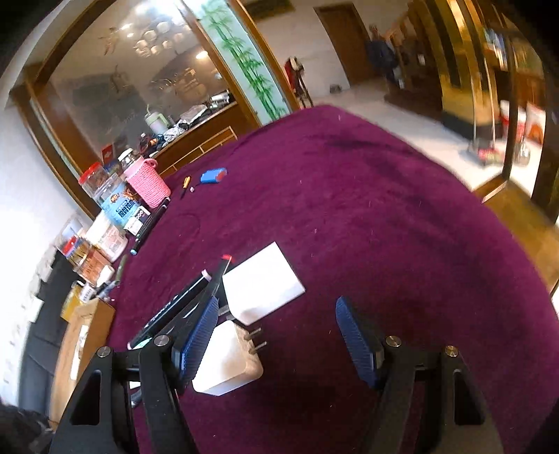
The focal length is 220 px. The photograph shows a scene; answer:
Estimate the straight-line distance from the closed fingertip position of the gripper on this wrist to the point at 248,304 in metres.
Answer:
0.034

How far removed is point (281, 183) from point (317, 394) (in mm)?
264

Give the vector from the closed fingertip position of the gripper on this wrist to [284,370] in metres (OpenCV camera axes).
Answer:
(0.005, 0.054, 0.002)

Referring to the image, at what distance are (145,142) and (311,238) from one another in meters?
1.372

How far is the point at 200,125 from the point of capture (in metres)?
1.004

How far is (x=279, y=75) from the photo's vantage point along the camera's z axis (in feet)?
3.017

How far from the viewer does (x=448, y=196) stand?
0.150m

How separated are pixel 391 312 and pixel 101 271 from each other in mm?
562

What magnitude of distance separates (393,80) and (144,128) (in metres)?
2.996

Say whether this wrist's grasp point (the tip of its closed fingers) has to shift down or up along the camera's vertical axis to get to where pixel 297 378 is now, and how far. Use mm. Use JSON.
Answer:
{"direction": "down", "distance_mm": 56}

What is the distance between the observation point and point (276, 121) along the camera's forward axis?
1.835 feet

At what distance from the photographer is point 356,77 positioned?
10.983 ft

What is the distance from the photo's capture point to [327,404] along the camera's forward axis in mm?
102

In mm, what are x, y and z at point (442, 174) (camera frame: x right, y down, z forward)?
(176, -70, 169)

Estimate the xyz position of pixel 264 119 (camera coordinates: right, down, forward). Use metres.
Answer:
(-0.070, -0.748, 1.179)

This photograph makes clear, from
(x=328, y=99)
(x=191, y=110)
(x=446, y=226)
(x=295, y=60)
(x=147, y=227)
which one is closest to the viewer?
(x=446, y=226)

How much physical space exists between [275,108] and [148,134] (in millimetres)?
857

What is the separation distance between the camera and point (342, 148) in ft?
0.971

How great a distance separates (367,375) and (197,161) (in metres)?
0.705

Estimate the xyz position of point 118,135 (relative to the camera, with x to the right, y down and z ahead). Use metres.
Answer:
(-1.108, -0.742, 1.068)

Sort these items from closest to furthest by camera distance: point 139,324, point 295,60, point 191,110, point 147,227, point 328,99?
point 139,324 → point 147,227 → point 191,110 → point 295,60 → point 328,99

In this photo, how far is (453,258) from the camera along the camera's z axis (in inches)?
4.69

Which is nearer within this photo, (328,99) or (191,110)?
(191,110)

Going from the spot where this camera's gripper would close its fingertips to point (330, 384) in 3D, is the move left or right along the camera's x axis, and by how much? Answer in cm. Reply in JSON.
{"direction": "right", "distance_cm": 3.3}

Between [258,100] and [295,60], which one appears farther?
[295,60]

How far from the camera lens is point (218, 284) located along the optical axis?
0.591 feet

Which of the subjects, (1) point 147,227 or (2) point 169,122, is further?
(2) point 169,122
